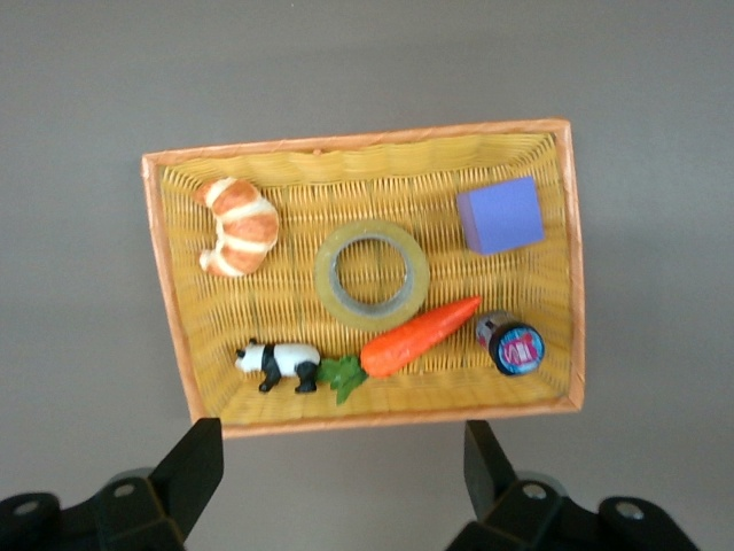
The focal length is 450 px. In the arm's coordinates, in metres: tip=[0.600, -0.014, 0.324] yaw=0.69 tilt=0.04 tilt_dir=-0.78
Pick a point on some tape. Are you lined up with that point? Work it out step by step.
Tape: at (383, 316)
Where the gripper would land: (359, 301)
Error right in the image ≈ 0.024 m
Error up in the image ≈ -0.011 m
Image right, in the arm's axes = (cos(yaw), sin(yaw)) = (cos(0.69), sin(0.69)) = (0.771, 0.637)
Image up, in the arm's axes = (-sin(yaw), cos(yaw)) = (-0.637, 0.771)
Move = error right · image right + error up · image up = 0.024 · (0.771, 0.637) + (-0.011) · (-0.637, 0.771) = (0.026, 0.007) m
New position = tip + move = (0.600, -0.014) + (0.026, 0.007) = (0.626, -0.007) m
Distance to move = √(0.026² + 0.007²) = 0.027 m
Lined up (within 0.02 m)? 0.027 ≥ 0.02, so no
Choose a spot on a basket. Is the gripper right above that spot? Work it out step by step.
Basket: at (404, 177)
Where the gripper would land: (359, 301)
Error right in the image ≈ 0.049 m
Error up in the image ≈ 0.130 m
Image right, in the arm's axes = (cos(yaw), sin(yaw)) = (cos(0.69), sin(0.69)) = (0.771, 0.637)
Image up, in the arm's axes = (-sin(yaw), cos(yaw)) = (-0.637, 0.771)
Move = error right · image right + error up · image up = 0.049 · (0.771, 0.637) + 0.130 · (-0.637, 0.771) = (-0.045, 0.131) m
New position = tip + move = (0.600, -0.014) + (-0.045, 0.131) = (0.555, 0.117) m
Distance to move = √((-0.045)² + 0.131²) = 0.139 m
Lined up (within 0.02 m)? 0.139 ≥ 0.02, so no
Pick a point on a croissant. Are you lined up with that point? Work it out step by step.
Croissant: at (246, 217)
Where the gripper would land: (359, 301)
Error right in the image ≈ -0.106 m
Error up in the image ≈ 0.090 m
Image right, in the arm's axes = (cos(yaw), sin(yaw)) = (cos(0.69), sin(0.69)) = (0.771, 0.637)
Image up, in the arm's axes = (-sin(yaw), cos(yaw)) = (-0.637, 0.771)
Move = error right · image right + error up · image up = -0.106 · (0.771, 0.637) + 0.090 · (-0.637, 0.771) = (-0.139, 0.002) m
New position = tip + move = (0.600, -0.014) + (-0.139, 0.002) = (0.461, -0.012) m
Distance to move = √((-0.139)² + 0.002²) = 0.139 m
Lined up (within 0.02 m)? 0.139 ≥ 0.02, so no
